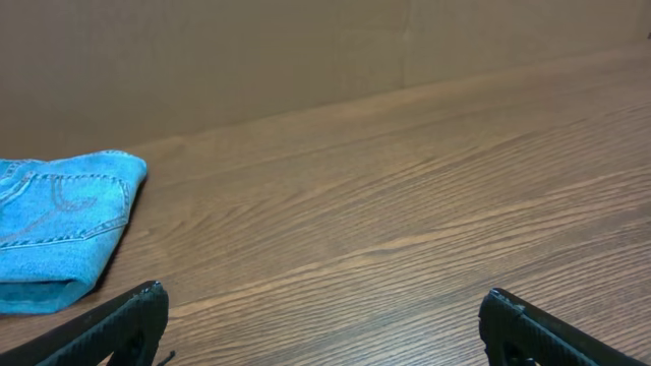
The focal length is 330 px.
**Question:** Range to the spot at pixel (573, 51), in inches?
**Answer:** 29.8 inches

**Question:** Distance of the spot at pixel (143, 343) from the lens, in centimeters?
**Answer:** 8.4 centimeters

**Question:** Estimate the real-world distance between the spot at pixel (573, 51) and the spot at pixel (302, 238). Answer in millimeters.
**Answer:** 810 millimeters

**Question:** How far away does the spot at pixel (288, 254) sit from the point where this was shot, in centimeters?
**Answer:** 32.9 centimeters

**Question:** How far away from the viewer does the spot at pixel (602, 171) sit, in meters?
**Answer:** 0.393 meters

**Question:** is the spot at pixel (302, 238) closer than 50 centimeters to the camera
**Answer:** yes

